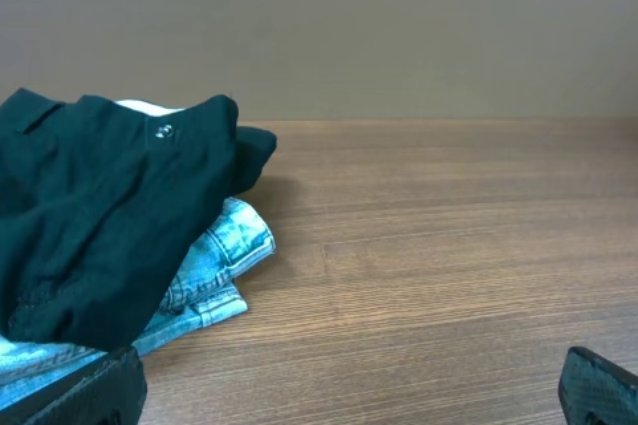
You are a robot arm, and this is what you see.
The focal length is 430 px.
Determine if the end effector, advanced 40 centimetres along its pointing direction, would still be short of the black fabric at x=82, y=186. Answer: No
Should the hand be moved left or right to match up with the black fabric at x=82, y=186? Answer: Left
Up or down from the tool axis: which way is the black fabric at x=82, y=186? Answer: Down
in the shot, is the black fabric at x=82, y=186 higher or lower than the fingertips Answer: Higher
